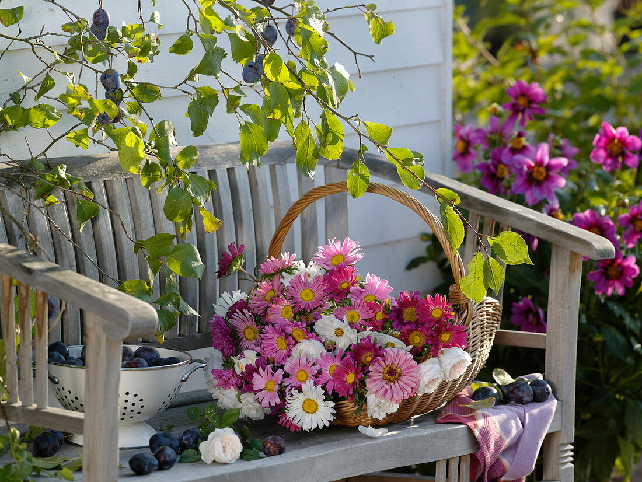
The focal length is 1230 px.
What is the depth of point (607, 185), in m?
2.615
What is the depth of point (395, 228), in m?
2.587
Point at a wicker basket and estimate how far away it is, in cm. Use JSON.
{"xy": [462, 304], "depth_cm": 188.7}
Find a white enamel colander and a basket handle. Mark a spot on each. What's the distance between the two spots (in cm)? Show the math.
White enamel colander: at (132, 392), depth ≈ 177.6 cm
Basket handle: at (394, 196), depth ≈ 187.9 cm
Offset across the image ≈ 47.9 cm
Depth offset = 187.9 - 177.6 = 10.3 cm
Straight-line distance = √(offset across the image² + depth offset²) = √(47.9² + 10.3²) = 49.0 cm
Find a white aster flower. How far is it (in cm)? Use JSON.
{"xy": [309, 407], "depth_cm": 179.6}
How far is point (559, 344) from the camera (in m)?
2.027
